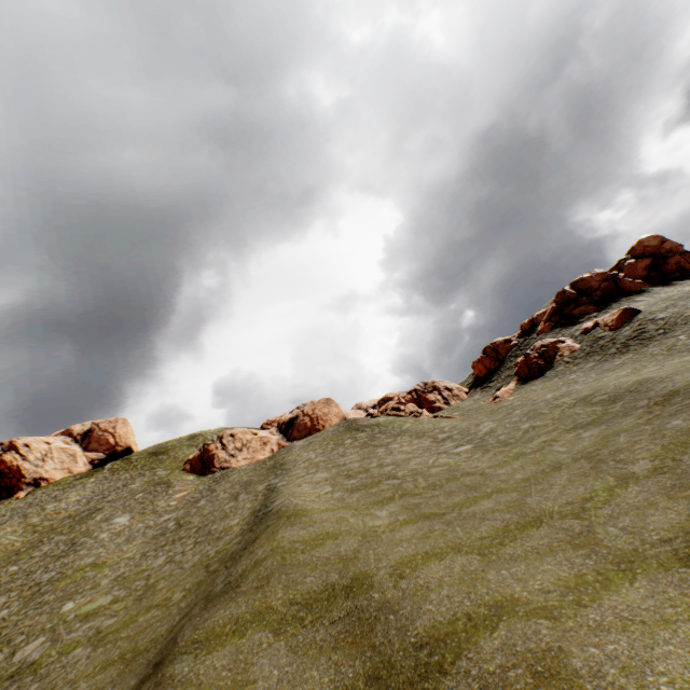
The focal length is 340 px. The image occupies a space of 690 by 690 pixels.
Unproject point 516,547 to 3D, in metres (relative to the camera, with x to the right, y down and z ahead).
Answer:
(4.77, 5.61, 9.57)

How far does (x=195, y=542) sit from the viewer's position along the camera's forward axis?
73.6ft

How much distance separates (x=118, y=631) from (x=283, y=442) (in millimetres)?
34504

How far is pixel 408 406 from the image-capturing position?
4144 cm

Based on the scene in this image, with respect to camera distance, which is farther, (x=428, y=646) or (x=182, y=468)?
(x=182, y=468)

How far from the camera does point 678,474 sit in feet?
32.2

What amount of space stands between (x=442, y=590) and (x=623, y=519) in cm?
514

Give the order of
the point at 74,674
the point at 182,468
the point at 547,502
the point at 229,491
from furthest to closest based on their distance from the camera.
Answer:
the point at 182,468 → the point at 229,491 → the point at 74,674 → the point at 547,502

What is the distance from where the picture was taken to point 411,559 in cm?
1054

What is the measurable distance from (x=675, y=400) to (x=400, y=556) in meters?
13.0

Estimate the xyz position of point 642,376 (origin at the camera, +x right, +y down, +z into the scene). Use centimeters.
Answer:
(1641, 176, 1906)

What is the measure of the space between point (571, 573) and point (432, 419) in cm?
2609

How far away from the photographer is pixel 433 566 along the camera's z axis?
9.79 m

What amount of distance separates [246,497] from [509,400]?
24.8 meters

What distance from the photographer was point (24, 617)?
20203 mm

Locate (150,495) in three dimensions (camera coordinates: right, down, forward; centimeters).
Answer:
(-2269, 1753, 4022)

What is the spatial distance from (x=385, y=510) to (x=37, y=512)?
171 feet

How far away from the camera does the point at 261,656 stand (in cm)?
877

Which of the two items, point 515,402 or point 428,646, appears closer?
point 428,646

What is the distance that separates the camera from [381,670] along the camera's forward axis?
7.24 metres

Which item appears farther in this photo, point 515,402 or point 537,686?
point 515,402

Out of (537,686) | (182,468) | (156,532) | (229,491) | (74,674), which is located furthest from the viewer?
(182,468)

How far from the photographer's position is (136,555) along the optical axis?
24.6m
